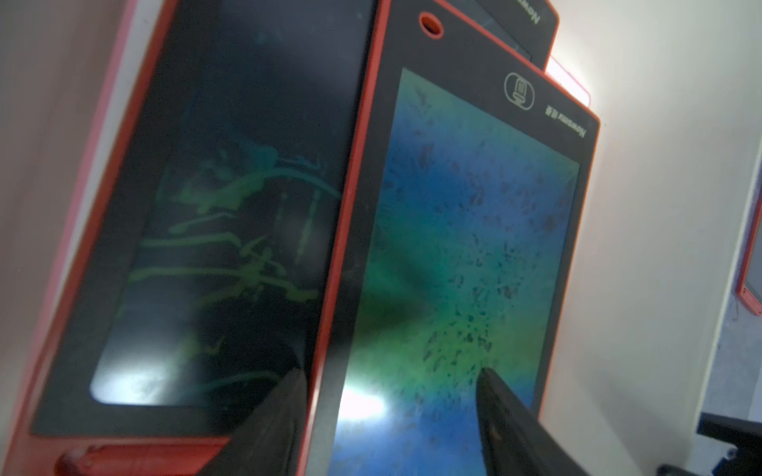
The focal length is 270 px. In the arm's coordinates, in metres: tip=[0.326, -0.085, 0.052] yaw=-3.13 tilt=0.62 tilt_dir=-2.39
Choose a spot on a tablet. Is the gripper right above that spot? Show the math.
Tablet: pixel (474, 141)
Spot straight below the gripper: (376, 376)
Error right in the image: about 0.045 m
Error up in the image: about 0.085 m
Image right, in the arm's axes = (cos(yaw), sin(yaw)) = (cos(-3.13), sin(-3.13)) = (-1.000, -0.012)
Image up, in the arm's axes = (-sin(yaw), cos(yaw)) = (0.012, -1.000)
Move = error right * image right + error up * image up = 0.045 * (-1.000, -0.012) + 0.085 * (0.012, -1.000) = (-0.044, -0.086) m
Target = tip + move = (0.326, -0.085) + (-0.044, -0.086) = (0.282, -0.171) m
Length of the move = sqrt((-0.044)^2 + (-0.086)^2) = 0.097 m
Lined up (within 0.02 m)? 0.097 >= 0.02, so no
